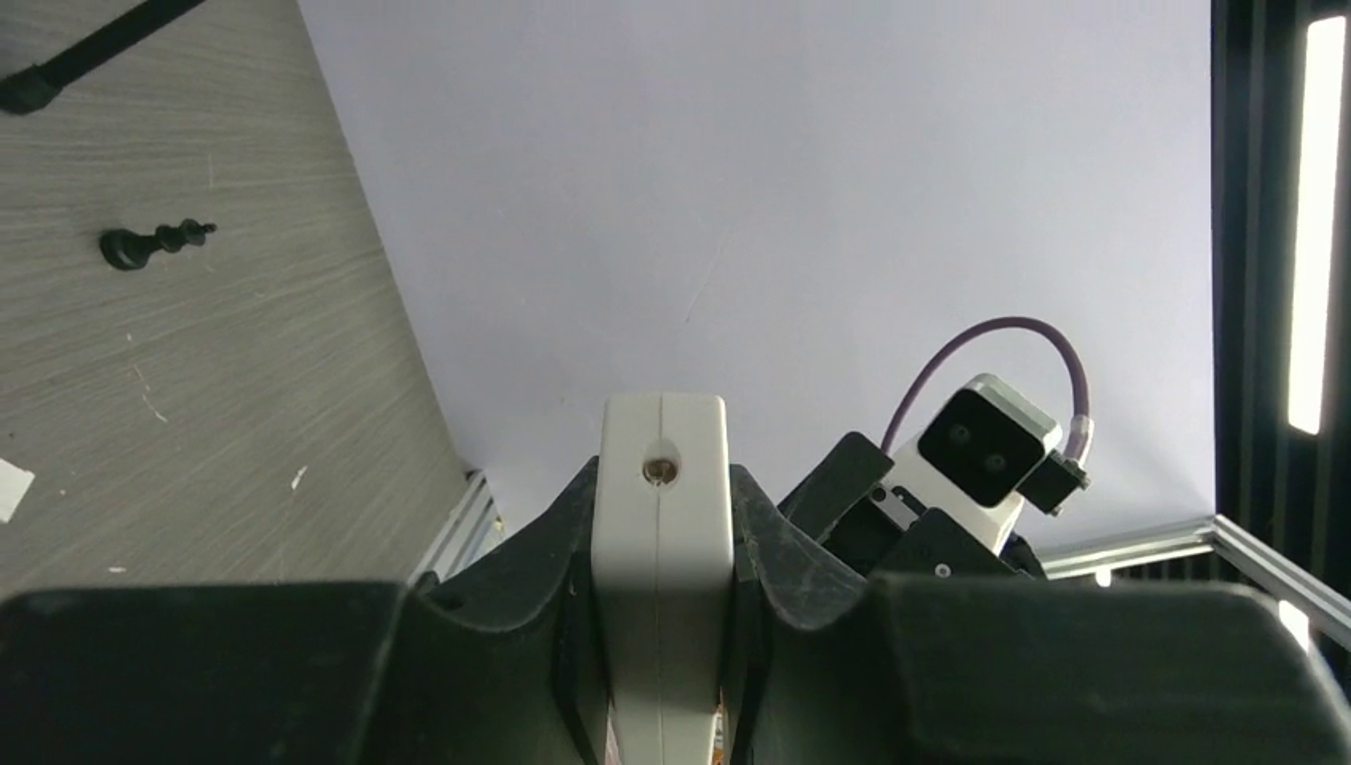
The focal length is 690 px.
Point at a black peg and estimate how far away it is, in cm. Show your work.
Position in the image: (128, 247)
Edges: (102, 253), (204, 238)
Size in pixels = √((204 − 102)² + (253 − 238)²) = 103 px
Actual size ≈ 5.8 cm
Distance from the camera = focal length × actual size / size in pixels = 690 × 5.8 / 103 = 38.9 cm
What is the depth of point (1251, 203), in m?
2.297
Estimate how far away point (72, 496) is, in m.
0.357
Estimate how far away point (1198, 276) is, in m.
0.809
